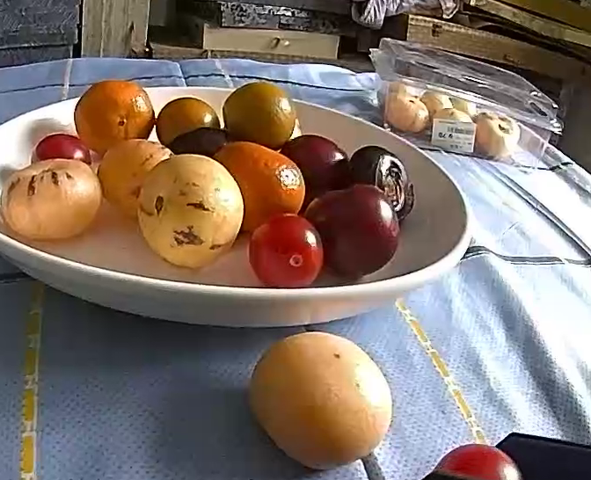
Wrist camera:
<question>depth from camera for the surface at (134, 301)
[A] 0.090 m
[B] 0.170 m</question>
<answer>B</answer>
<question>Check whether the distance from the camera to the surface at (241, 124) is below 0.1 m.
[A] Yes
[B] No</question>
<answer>B</answer>
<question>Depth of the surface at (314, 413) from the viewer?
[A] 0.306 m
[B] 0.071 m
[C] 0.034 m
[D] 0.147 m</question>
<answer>D</answer>
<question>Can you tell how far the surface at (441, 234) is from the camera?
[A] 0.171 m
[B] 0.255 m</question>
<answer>B</answer>
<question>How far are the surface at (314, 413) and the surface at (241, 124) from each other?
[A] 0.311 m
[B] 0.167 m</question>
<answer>B</answer>
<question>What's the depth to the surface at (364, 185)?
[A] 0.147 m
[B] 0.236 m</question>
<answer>B</answer>
